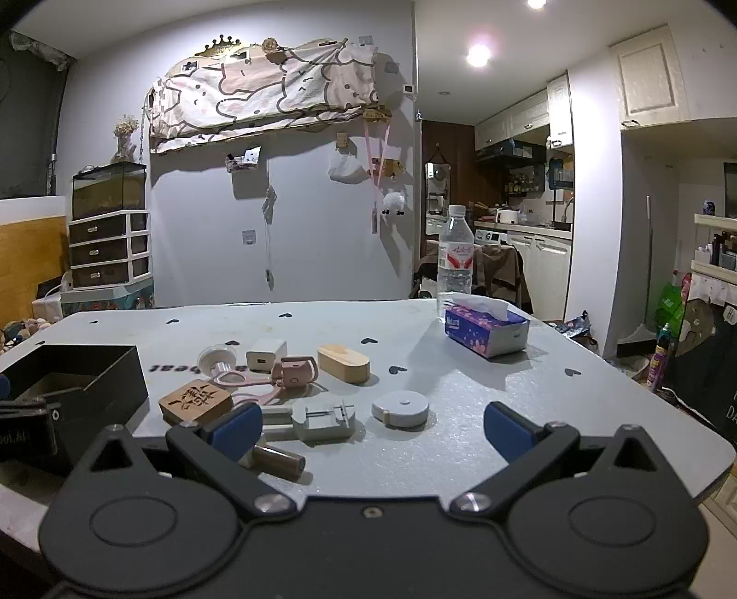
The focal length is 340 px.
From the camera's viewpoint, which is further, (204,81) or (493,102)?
(493,102)

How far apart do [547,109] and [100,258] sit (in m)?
2.726

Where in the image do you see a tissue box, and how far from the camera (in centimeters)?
[485, 330], 47.7 centimeters

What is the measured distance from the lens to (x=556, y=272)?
6.475 ft

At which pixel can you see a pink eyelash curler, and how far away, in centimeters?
(295, 373), 39.4 centimeters

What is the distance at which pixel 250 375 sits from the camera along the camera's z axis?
0.435 meters

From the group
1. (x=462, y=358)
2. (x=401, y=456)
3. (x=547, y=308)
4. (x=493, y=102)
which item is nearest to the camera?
(x=401, y=456)

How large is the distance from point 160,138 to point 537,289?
239.2 cm

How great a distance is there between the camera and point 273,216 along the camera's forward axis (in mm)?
1273

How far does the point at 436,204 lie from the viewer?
347.0 cm

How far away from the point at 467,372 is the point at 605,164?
5.513 ft

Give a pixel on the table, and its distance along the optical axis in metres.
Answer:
(437, 461), 0.279 metres

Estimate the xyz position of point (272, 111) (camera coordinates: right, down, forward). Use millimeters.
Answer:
(-401, -801, 1104)

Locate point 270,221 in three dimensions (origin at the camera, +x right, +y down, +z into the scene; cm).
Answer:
(-42.1, -38.6, 127.6)

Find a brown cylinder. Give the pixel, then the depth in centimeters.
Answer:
(278, 461), 25.9 centimeters

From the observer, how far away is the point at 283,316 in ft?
2.263

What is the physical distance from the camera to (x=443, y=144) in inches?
125.90

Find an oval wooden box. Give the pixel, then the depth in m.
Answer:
[343,363], 0.422 m

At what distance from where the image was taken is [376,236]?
1334 mm

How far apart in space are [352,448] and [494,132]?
3.279 meters

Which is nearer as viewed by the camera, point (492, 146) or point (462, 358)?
point (462, 358)

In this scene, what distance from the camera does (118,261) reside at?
102.5cm

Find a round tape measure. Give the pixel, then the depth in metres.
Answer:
(399, 408), 0.338 metres
